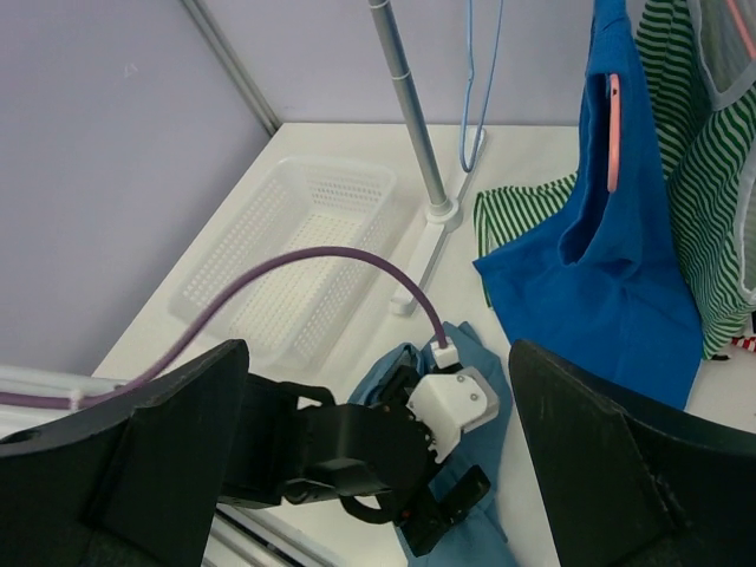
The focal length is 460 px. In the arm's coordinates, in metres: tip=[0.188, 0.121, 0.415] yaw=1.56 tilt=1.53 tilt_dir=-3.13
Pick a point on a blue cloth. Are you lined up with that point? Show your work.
Blue cloth: at (476, 542)
Spot straight below the gripper: (526, 542)
Gap right in the image ≈ -0.044 m
Gap up in the image ≈ -0.001 m
Image right, in the arm's axes = (cos(yaw), sin(yaw)) = (cos(1.56), sin(1.56)) = (0.011, 1.000)
Image up, in the arm's axes = (-sin(yaw), cos(yaw)) = (-1.000, 0.011)
Move = gap right × image right + gap up × image up = -0.044 × (0.011, 1.000) + (-0.001) × (-1.000, 0.011) = (0.001, -0.044) m
Goal = tip + move = (0.188, 0.121) + (0.001, -0.044) = (0.189, 0.077) m
Length of the move = √(0.001² + (-0.044)²) = 0.044 m
Lined up (within 0.02 m)? 0.044 ≥ 0.02, so no
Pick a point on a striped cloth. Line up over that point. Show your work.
Striped cloth: at (704, 144)
Spot straight below the gripper: (526, 542)
Gap right in the image ≈ 0.204 m
Gap up in the image ≈ 0.224 m
Image right, in the arm's axes = (cos(yaw), sin(yaw)) = (cos(1.56), sin(1.56)) = (0.011, 1.000)
Image up, in the arm's axes = (-sin(yaw), cos(yaw)) = (-1.000, 0.011)
Move = gap right × image right + gap up × image up = 0.204 × (0.011, 1.000) + 0.224 × (-1.000, 0.011) = (-0.222, 0.206) m
Goal = tip + move = (0.188, 0.121) + (-0.222, 0.206) = (-0.034, 0.327) m
Length of the move = √((-0.222)² + 0.206²) = 0.303 m
Lined up before the move (within 0.02 m)? 0.303 ≥ 0.02, so no
